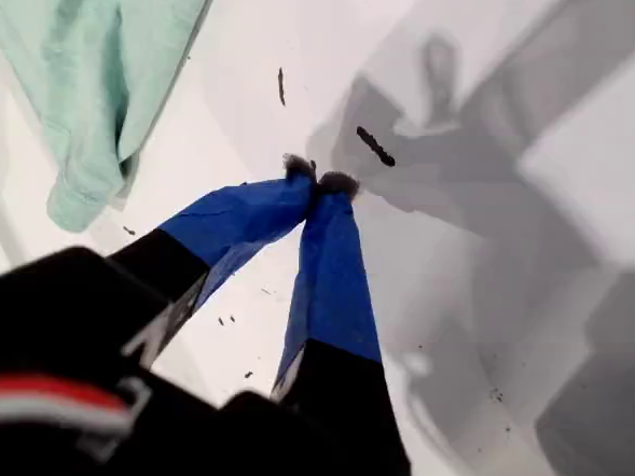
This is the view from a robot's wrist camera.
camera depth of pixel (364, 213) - 15.7 centimetres
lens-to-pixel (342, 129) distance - 15.2 centimetres
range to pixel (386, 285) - 16.1 centimetres
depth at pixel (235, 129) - 18.4 centimetres
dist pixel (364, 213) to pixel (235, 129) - 5.9 centimetres
